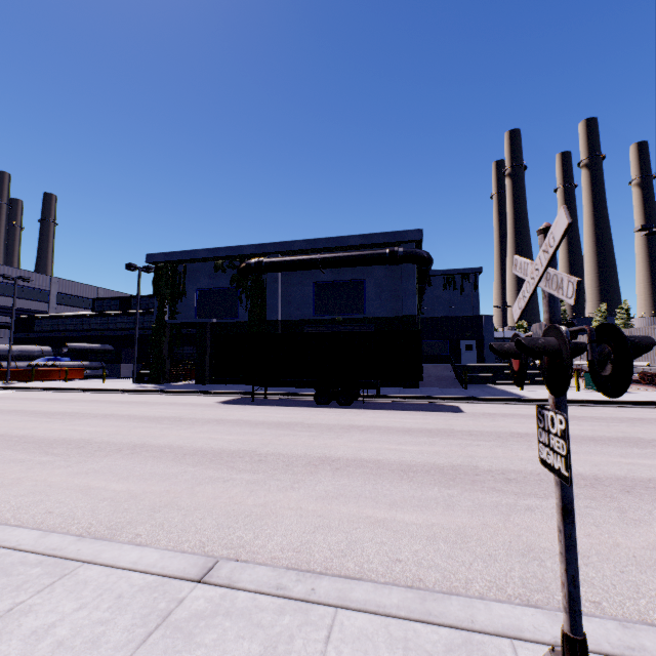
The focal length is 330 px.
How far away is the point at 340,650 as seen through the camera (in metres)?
2.23

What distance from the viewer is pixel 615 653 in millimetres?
2182

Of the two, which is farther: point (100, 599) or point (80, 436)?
point (80, 436)

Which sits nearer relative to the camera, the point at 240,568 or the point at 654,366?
the point at 240,568

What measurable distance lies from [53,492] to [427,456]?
7219 mm

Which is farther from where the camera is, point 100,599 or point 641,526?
point 641,526

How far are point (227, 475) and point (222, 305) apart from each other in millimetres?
21520

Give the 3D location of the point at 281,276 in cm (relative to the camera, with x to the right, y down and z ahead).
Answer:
(-359, -399, 2527)

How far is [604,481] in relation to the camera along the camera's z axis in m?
6.00

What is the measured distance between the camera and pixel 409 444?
8.62 meters

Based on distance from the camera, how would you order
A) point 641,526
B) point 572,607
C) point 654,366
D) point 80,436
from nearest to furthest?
point 572,607 < point 641,526 < point 80,436 < point 654,366

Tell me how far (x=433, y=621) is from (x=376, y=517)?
7.43 ft

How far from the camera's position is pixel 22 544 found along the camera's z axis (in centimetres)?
347

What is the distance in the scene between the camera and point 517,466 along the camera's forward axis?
681 centimetres

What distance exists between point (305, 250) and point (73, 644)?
23242 mm

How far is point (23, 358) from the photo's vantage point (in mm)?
36375

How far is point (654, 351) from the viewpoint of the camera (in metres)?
21.3

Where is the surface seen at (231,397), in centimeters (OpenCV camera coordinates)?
(-575, 411, 1948)

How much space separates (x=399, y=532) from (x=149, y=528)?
3.30m

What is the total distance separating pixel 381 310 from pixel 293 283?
275 inches

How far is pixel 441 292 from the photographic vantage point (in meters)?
51.2

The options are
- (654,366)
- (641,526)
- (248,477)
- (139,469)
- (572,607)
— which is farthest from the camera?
(654,366)

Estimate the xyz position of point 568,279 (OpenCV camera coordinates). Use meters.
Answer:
(1.37, -0.28, 1.87)
